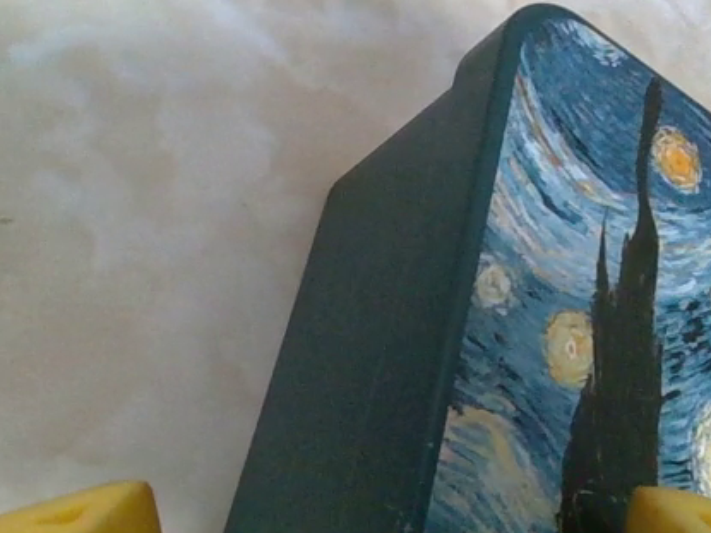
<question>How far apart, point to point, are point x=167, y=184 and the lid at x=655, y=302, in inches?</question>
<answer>4.2</answer>
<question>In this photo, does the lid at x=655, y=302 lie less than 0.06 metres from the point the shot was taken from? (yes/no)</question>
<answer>No.</answer>
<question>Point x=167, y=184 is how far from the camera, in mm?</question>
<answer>155</answer>
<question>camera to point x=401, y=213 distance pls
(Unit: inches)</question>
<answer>4.7</answer>
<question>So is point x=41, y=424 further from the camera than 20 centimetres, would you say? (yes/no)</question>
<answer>No.</answer>
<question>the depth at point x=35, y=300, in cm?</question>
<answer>13.6</answer>
